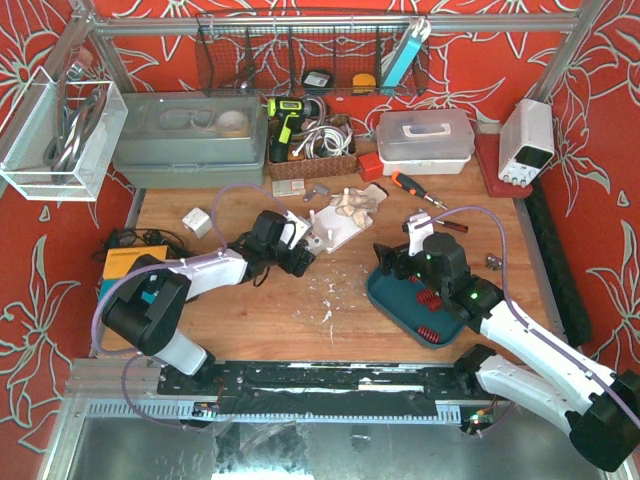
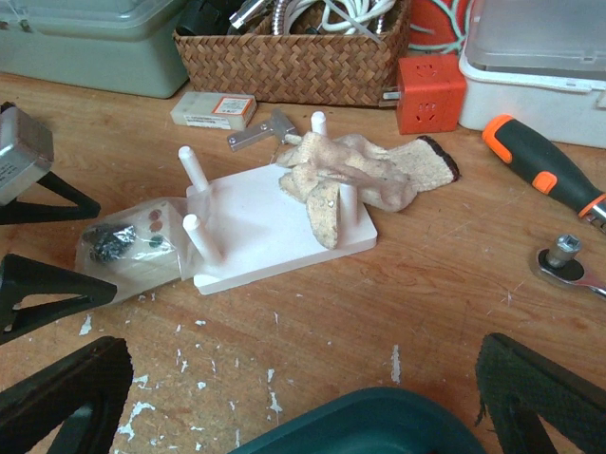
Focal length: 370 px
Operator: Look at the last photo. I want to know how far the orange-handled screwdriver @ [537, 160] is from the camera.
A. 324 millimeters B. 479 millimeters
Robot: A
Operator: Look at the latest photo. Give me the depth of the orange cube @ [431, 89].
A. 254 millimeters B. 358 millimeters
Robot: B
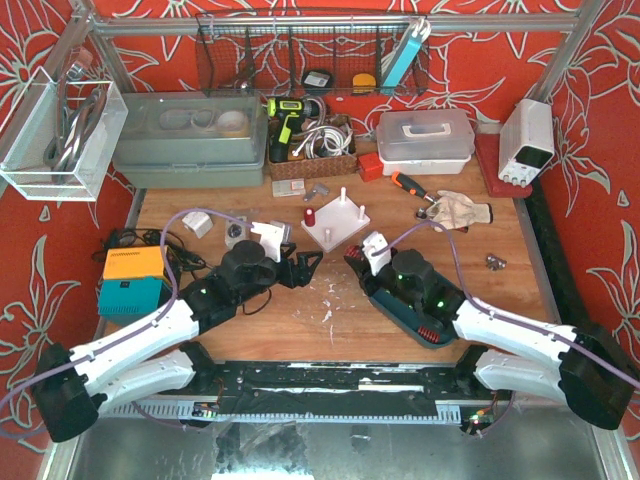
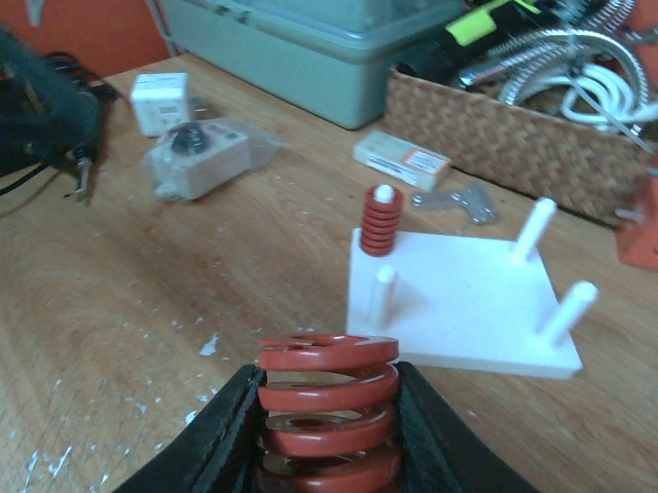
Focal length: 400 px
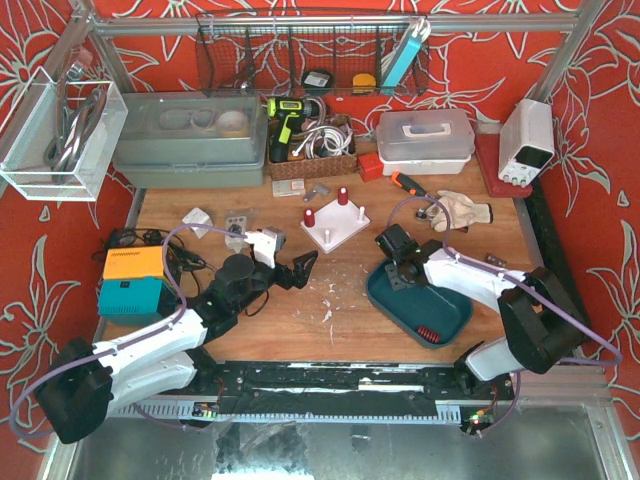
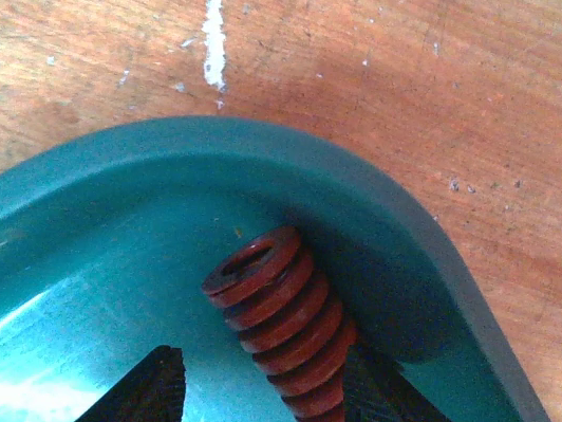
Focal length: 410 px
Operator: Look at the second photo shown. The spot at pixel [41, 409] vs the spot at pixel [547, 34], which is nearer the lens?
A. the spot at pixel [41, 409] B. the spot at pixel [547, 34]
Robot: A
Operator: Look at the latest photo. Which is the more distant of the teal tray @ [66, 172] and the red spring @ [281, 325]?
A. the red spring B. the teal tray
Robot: A
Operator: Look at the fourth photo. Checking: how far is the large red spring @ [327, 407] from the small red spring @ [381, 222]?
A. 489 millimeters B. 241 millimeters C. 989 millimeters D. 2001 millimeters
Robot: B
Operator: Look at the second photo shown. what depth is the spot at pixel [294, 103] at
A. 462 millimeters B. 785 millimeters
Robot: A
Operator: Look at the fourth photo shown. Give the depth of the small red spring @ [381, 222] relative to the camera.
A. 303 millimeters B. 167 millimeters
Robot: A
